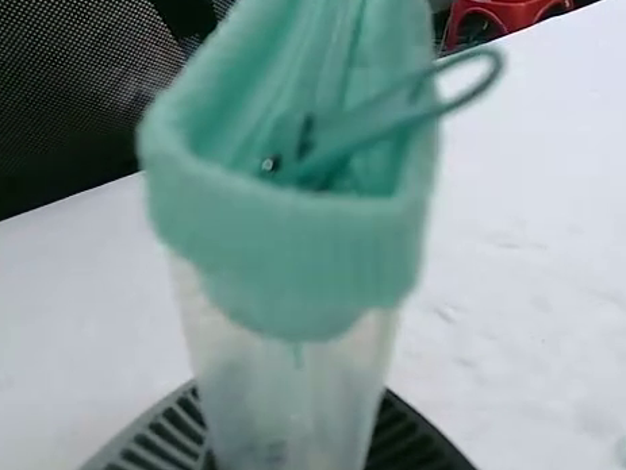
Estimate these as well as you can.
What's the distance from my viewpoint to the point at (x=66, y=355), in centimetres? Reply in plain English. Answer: About 34.4 cm from the camera.
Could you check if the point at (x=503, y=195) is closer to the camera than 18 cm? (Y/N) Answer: N.
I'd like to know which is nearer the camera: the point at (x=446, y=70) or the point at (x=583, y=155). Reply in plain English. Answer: Should be the point at (x=583, y=155).
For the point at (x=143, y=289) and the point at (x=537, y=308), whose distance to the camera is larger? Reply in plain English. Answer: That's the point at (x=143, y=289).
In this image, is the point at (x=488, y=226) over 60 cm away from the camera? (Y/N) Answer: N.
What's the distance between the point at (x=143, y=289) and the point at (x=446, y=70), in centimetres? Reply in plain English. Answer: That's roughly 34.3 cm.
